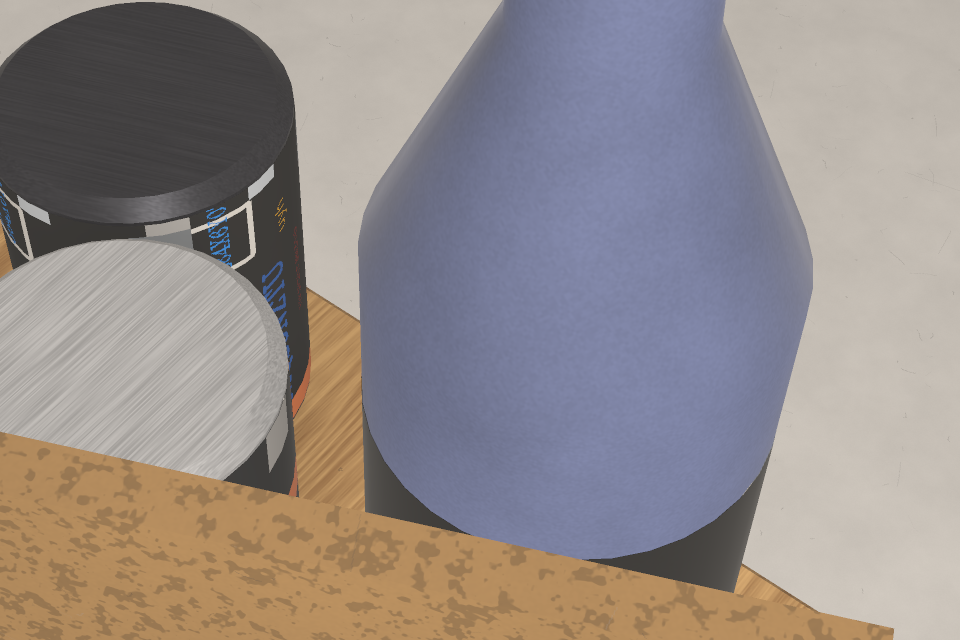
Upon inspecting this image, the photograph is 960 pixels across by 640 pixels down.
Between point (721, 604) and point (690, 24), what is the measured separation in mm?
80

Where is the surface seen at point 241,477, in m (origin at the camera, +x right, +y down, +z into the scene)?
(-0.049, 0.032, 0.381)

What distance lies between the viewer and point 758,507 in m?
1.233

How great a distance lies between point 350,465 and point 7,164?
133mm

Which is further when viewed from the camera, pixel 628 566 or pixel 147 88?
pixel 147 88

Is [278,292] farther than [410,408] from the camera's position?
Yes

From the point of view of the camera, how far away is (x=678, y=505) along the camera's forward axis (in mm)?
308

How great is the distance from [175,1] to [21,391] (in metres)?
1.190

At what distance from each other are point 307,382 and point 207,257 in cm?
11.1

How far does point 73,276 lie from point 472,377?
0.145m

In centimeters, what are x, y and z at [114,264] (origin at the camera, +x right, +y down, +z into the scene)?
(-8.0, -1.2, 40.5)

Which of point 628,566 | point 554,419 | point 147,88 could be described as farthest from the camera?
point 147,88

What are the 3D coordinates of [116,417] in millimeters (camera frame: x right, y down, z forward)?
(-74, 20, 379)

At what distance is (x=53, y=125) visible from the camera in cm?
43.1

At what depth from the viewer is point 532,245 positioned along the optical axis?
0.898 ft

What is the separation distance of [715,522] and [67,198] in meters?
0.176

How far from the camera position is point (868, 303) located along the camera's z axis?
134.8cm

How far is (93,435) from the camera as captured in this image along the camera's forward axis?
37.6cm

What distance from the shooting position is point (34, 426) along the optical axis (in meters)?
0.377

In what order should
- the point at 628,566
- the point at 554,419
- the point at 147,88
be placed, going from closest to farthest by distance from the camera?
1. the point at 554,419
2. the point at 628,566
3. the point at 147,88

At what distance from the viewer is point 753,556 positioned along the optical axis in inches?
47.59

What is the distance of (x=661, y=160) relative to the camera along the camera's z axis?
0.875ft

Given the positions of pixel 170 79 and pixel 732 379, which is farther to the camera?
pixel 170 79
